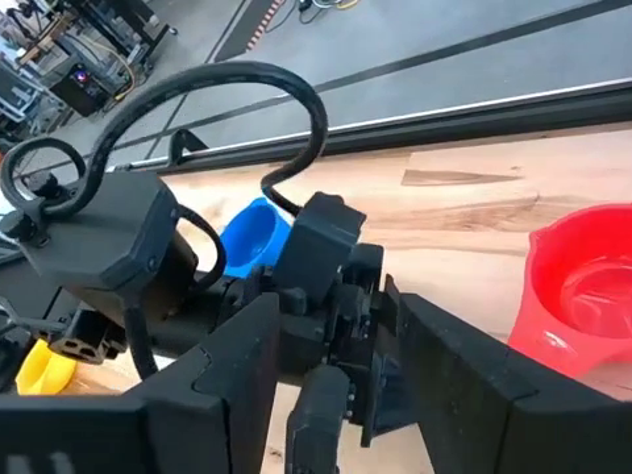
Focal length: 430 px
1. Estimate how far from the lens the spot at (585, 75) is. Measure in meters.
I'd estimate 1.485 m.
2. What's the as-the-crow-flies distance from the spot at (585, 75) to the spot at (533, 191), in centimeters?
Roughly 147.4 cm.
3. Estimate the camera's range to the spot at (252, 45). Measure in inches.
That's 135.0 in.
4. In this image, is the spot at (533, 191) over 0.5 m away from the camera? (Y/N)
N
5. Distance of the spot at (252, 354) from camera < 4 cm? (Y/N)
N
